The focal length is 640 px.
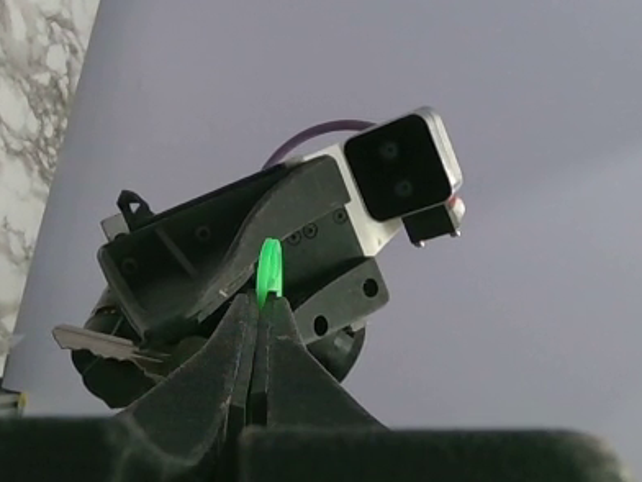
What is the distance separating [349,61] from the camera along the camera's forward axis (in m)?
0.967

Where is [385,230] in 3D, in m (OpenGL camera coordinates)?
(0.029, 0.005, -0.296)

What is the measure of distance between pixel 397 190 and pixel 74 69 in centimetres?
76.8

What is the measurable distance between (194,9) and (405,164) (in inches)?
32.33

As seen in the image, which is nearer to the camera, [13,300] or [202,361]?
[202,361]

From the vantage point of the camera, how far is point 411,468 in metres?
0.033

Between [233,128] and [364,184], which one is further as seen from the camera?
[233,128]

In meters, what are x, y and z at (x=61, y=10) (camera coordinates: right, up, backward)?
(-0.354, 0.313, -0.848)

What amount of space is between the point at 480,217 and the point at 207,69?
1.525ft

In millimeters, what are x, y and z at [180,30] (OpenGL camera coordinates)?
(-220, 330, -991)

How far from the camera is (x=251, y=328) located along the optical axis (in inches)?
4.80

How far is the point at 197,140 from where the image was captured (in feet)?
3.139

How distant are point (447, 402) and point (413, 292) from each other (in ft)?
0.496

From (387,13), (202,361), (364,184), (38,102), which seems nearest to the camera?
(202,361)

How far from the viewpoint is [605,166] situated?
35.34 inches

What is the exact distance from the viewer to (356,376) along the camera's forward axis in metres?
0.869

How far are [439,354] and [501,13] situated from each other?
0.510 metres

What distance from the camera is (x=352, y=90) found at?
3.142 ft

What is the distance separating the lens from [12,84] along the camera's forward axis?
76.2 cm

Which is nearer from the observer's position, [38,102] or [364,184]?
[364,184]

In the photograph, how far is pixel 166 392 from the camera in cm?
9.0

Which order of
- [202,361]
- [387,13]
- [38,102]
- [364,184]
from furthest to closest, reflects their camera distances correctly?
[387,13]
[38,102]
[364,184]
[202,361]

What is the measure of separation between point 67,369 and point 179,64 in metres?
0.486
